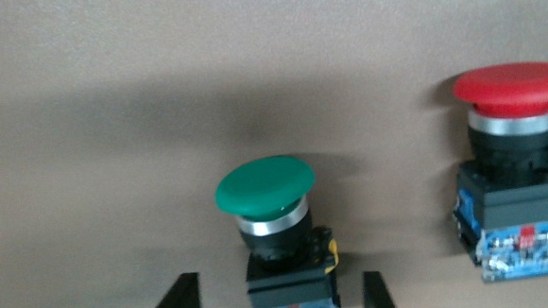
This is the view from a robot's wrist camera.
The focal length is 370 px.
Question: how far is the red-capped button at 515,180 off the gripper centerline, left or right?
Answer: 3.2 in right

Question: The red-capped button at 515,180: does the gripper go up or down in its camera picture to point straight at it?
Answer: up

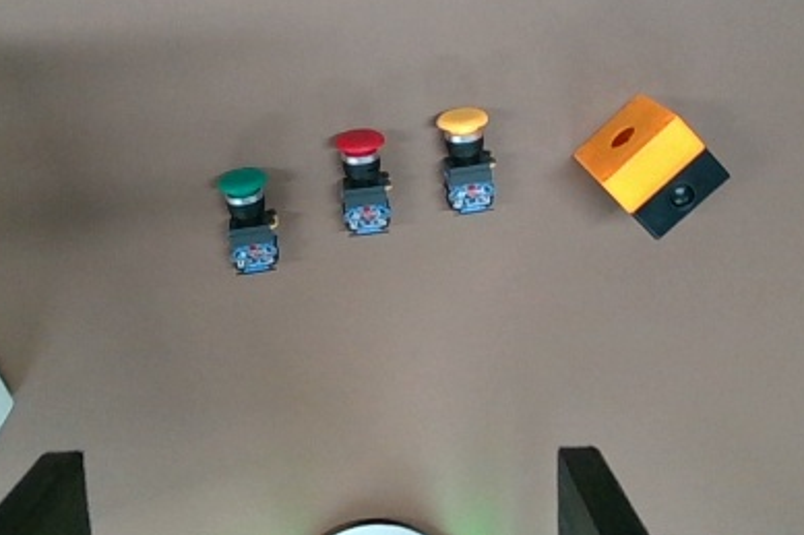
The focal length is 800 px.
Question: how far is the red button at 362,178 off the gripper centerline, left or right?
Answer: 0.2 in right

